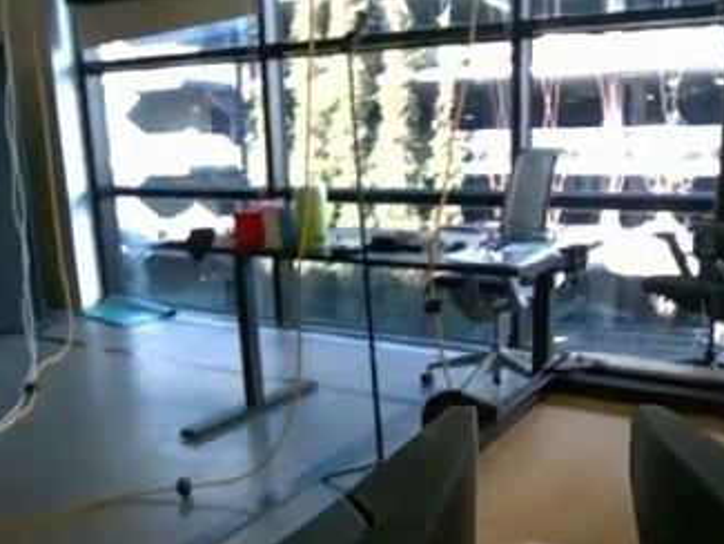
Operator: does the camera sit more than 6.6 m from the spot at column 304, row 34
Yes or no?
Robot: No.
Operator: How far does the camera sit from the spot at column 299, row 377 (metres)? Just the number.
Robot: 3.35
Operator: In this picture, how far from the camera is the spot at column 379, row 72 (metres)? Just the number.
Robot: 3.75
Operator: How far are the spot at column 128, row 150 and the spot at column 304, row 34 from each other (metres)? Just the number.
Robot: 1.44
